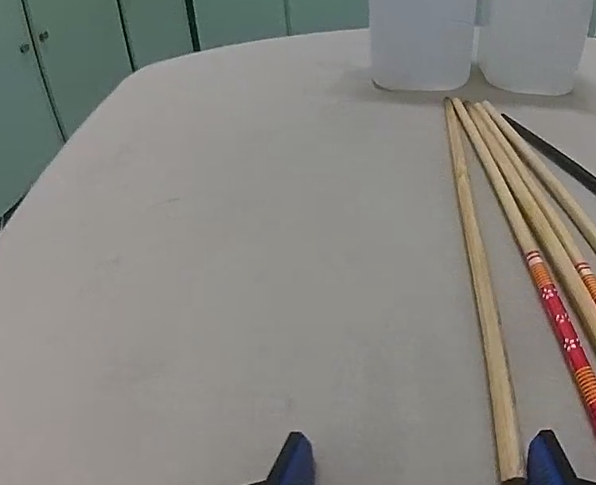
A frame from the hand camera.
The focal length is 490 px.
**Compare the spot at pixel (206, 5) with the spot at pixel (345, 281): which one is closer to the camera? Tell me briefly.**
Going with the spot at pixel (345, 281).

**is the spot at pixel (326, 101) further away than 20 cm from cam
Answer yes or no.**
Yes

**How far away does the spot at pixel (572, 190) sit from the point where this was shot? Roughly is fine. Tell me briefly.**
It's 20 cm away.

